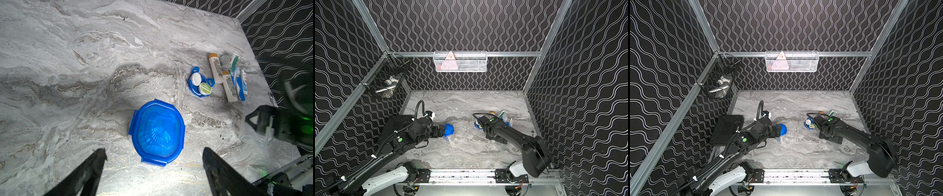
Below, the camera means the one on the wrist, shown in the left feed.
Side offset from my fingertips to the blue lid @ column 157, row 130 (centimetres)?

right: 0.5 centimeters

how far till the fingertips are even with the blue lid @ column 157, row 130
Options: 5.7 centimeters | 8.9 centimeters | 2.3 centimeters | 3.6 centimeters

5.7 centimeters

